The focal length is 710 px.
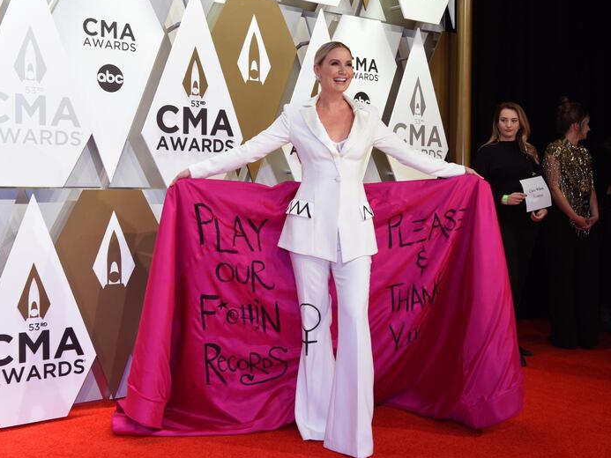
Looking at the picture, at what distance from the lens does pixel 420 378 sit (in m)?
3.42

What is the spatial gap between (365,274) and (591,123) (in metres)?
3.96

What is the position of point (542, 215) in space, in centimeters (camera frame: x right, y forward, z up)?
(148, 441, 9)

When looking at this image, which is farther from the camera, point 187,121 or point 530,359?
point 530,359

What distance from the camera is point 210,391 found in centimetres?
317

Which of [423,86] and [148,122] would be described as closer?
[148,122]

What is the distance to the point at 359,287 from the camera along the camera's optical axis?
113 inches

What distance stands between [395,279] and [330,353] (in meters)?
0.55

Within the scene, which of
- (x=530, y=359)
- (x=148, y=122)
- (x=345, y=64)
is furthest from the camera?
(x=530, y=359)

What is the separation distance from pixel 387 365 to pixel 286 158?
1.32 meters

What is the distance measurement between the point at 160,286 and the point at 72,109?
1.05 metres

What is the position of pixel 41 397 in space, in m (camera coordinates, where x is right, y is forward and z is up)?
(-1.24, 3.35, -0.79)

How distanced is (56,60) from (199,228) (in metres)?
1.08

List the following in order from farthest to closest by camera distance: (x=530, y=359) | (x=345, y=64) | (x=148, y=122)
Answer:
1. (x=530, y=359)
2. (x=148, y=122)
3. (x=345, y=64)

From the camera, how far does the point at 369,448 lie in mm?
2805

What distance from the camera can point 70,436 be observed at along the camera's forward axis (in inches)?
122

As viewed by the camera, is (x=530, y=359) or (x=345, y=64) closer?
(x=345, y=64)

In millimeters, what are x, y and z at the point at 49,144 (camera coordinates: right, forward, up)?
(-1210, 3355, 403)

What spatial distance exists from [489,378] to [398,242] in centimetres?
75

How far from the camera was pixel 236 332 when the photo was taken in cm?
321

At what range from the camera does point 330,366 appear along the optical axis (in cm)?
303

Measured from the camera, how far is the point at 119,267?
11.8ft

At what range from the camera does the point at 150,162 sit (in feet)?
12.0
